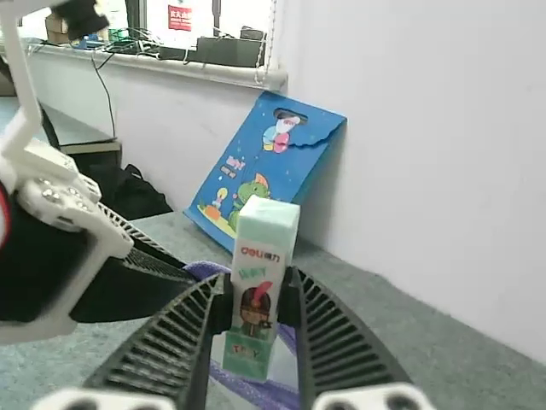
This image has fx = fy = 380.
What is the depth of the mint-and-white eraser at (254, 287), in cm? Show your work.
True size ≈ 1.5 cm
Edge pixels: (232, 284), (279, 292)
Size in the image = √((279 − 232)² + (292 − 284)²) = 48 px
Depth = focal length × true size / size in the image = 380 × 1.5 / 48 = 11.9 cm
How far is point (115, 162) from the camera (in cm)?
111.7
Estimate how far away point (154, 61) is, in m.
0.86
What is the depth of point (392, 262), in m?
0.53
